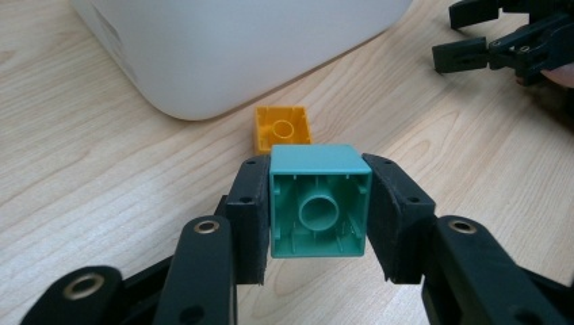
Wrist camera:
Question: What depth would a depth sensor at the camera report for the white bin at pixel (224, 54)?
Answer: The image puts the white bin at pixel (224, 54) at a depth of 14.3 centimeters.

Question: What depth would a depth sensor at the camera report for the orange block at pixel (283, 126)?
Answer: The image puts the orange block at pixel (283, 126) at a depth of 17.7 centimeters.

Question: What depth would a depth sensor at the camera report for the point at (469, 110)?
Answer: The image puts the point at (469, 110) at a depth of 24.6 centimeters.

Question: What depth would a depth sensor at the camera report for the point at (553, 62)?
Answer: The image puts the point at (553, 62) at a depth of 20.2 centimeters.

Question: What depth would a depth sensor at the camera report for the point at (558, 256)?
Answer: The image puts the point at (558, 256) at a depth of 19.3 centimeters.

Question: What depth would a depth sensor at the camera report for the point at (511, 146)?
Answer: The image puts the point at (511, 146) at a depth of 23.4 centimeters.

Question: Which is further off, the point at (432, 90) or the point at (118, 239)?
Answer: Between the point at (432, 90) and the point at (118, 239), the greater distance from the camera belongs to the point at (432, 90).

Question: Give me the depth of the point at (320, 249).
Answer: From the viewpoint of this photo, the point at (320, 249) is 9.5 centimeters away.

